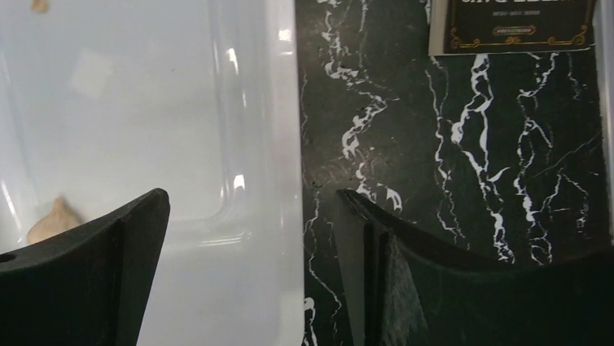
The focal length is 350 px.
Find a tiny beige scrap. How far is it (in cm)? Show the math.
Pixel: (61, 220)
Edge pixels: (29, 241), (70, 209)
Apparent size = sqrt((70 - 29)^2 + (241 - 209)^2) = 52 px
Physical size ≈ 4.8 cm
Distance = focal length * physical size / apparent size = 350 * 4.8 / 52 = 32.3 cm
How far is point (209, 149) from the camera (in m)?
0.344
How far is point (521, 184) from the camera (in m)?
0.358
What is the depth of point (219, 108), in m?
0.335
